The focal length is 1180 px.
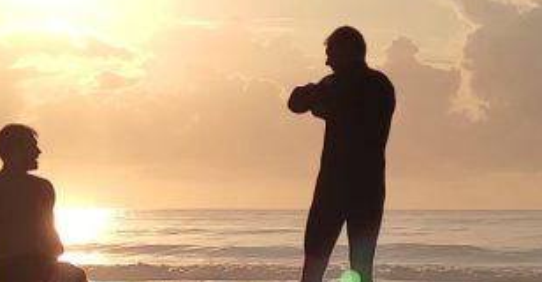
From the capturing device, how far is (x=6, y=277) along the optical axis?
27.3 ft

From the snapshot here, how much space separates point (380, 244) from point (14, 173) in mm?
38942

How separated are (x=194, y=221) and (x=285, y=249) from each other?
3535 cm

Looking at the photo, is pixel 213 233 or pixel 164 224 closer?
pixel 213 233

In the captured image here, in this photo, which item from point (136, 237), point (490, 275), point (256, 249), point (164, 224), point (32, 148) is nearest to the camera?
point (32, 148)

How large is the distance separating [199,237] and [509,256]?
1837 centimetres

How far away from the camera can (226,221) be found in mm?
74710

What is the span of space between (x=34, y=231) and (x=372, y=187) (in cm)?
243

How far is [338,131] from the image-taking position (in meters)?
8.53

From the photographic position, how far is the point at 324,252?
8.48 metres

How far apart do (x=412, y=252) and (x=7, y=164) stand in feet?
107

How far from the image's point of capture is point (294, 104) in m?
8.40

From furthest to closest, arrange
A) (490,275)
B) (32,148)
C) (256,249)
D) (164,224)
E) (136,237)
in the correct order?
(164,224) > (136,237) > (256,249) > (490,275) > (32,148)

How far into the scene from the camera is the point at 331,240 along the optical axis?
8.58m

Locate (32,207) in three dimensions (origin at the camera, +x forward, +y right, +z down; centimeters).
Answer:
(820, -167, 46)

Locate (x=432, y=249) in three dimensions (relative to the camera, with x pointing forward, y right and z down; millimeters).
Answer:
(41417, 5589, 3770)

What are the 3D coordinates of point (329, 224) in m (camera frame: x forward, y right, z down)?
(8.54, 0.42, 0.60)

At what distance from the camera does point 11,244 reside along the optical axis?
8.28 meters

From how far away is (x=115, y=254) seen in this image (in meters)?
40.5

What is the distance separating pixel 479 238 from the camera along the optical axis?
1960 inches

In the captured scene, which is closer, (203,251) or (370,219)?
(370,219)

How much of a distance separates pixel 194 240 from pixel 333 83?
4284cm

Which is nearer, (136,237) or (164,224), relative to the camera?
(136,237)
